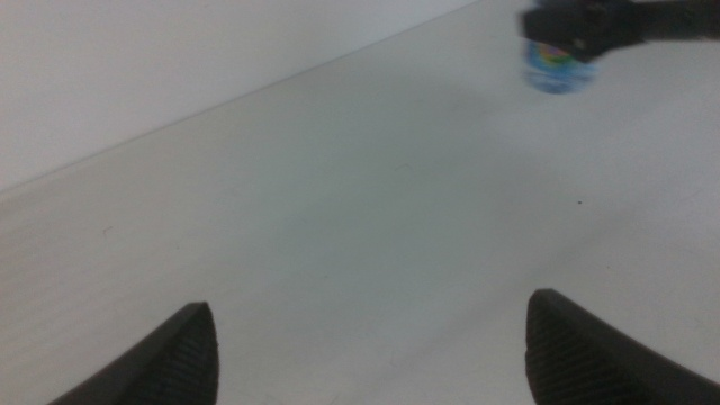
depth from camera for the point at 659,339 Roughly 0.345 meters.
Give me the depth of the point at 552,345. Roughly 0.105 meters.
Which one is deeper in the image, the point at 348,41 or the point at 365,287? The point at 348,41.
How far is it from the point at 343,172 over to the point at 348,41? Roughly 0.224 meters.
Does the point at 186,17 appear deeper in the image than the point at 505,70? No.
